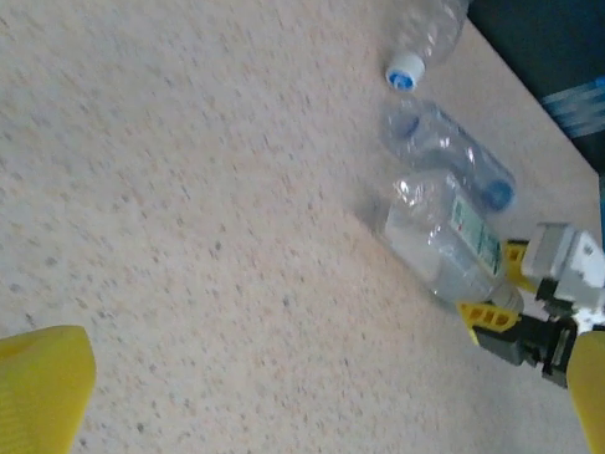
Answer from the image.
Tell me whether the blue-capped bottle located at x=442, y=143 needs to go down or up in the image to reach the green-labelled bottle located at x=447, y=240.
down

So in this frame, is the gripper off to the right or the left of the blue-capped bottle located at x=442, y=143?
left

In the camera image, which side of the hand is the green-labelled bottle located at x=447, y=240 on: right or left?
right

